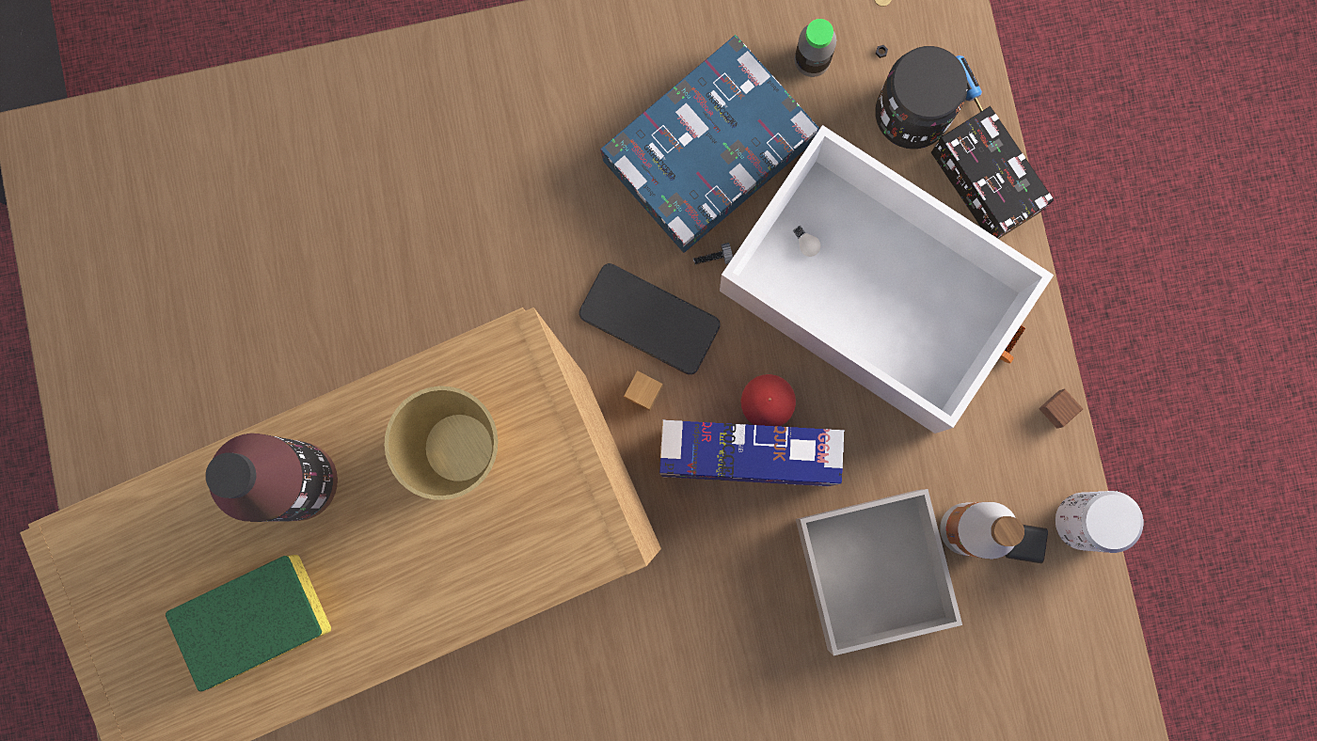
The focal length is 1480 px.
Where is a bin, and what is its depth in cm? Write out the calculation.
Location: (879, 572)
Edges: (862, 503), (895, 640)
Span in the image = √((895 - 862)² + (640 - 503)²) = 141 px
True span ≈ 15.9 cm
Depth = focal length · true span / span in the image = 1480 · 15.9 / 141 = 166.9 cm
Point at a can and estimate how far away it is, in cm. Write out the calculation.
Location: (1100, 521)
Edges: (1099, 492), (1099, 551)
Span in the image = 551 - 492 = 59 px
True span ≈ 6.3 cm
Depth = focal length · true span / span in the image = 1480 · 6.3 / 59 = 158.0 cm
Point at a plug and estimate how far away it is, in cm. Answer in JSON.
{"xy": [1031, 545], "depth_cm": 166.9}
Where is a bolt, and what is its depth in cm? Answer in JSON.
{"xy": [1007, 354], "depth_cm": 169.2}
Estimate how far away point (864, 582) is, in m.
1.691
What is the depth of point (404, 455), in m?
1.091
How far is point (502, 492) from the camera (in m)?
1.143
